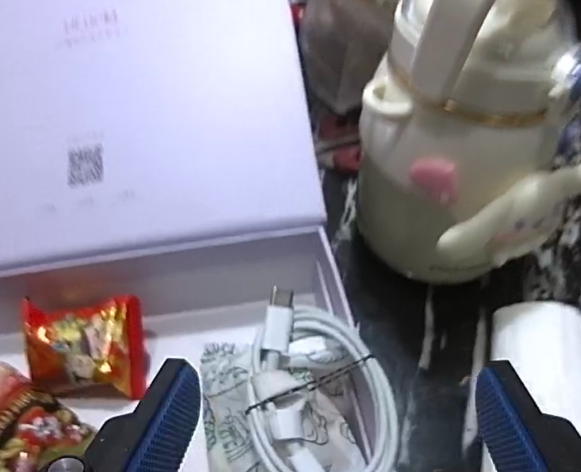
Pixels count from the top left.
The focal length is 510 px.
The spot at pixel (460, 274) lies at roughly 25.7cm from the camera.
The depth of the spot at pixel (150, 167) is 23.4cm.
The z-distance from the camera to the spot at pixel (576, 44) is 17.4cm.
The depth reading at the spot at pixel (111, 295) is 24.5cm.
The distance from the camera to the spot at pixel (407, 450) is 22.1cm.
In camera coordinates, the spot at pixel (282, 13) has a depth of 25.7cm.
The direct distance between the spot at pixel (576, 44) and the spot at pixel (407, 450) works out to 19.7cm.
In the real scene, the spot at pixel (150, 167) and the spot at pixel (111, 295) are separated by 6.7cm, point to point.
